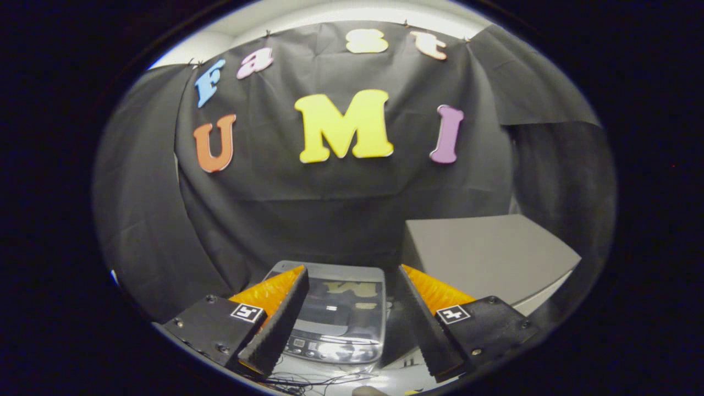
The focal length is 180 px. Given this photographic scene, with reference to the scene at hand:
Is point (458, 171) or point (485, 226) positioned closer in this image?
point (485, 226)

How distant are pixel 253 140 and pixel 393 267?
931 millimetres

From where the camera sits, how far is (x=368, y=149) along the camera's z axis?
61.8 centimetres

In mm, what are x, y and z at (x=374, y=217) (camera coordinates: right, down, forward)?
(71, 82, 723)

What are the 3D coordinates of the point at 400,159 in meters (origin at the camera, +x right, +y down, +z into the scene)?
(0.162, -0.176, 0.639)

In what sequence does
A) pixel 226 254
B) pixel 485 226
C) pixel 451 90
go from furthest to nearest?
pixel 226 254, pixel 451 90, pixel 485 226

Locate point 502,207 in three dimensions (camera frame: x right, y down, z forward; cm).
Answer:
(67.5, 4.1, 61.2)

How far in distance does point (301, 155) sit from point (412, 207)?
1.651 ft

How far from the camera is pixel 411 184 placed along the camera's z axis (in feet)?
2.218

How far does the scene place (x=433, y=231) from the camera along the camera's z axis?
1.015 feet

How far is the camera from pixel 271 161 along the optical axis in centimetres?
64.1

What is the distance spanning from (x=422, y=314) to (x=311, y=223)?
699mm

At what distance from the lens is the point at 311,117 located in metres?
0.571

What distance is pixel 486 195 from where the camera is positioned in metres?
0.647

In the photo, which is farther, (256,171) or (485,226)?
(256,171)

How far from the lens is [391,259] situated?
800 millimetres

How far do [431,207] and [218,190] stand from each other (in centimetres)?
101.6

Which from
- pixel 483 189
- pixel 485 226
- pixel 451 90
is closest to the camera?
pixel 485 226

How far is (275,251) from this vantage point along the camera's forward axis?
0.803 meters

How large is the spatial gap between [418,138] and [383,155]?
0.163 meters

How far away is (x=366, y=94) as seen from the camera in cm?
53.8

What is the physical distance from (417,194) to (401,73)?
0.579 meters

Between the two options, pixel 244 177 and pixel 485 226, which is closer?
pixel 485 226
